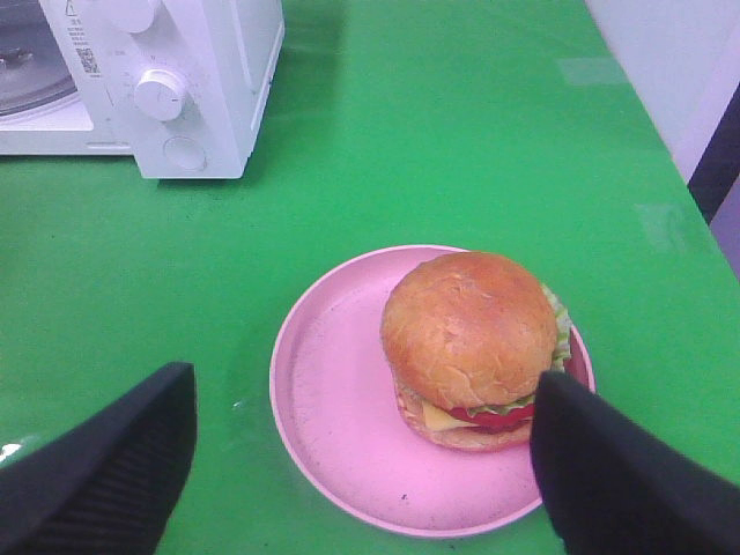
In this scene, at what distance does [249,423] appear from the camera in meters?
0.38

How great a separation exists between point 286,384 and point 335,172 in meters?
0.24

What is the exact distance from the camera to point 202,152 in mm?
510

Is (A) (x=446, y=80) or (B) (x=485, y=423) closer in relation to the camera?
(B) (x=485, y=423)

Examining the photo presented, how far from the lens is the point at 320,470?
354 mm

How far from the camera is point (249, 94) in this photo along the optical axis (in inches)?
21.32

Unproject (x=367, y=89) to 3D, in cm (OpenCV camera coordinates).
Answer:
(-0.4, -18.8, 65.4)

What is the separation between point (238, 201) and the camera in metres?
0.53

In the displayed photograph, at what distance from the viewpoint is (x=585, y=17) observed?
744 mm

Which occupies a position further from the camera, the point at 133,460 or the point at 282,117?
the point at 282,117

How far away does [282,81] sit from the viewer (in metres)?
0.67

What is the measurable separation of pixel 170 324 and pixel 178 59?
202 millimetres

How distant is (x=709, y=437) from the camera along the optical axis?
369 mm

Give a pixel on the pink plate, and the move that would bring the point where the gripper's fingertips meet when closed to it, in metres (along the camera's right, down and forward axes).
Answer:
[337, 405], offset (-0.022, 0.068, 0.264)

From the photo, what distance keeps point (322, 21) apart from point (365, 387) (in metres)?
0.55

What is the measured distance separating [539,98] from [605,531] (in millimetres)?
590

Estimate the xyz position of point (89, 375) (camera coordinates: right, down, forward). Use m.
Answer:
(-0.199, 0.085, 0.414)
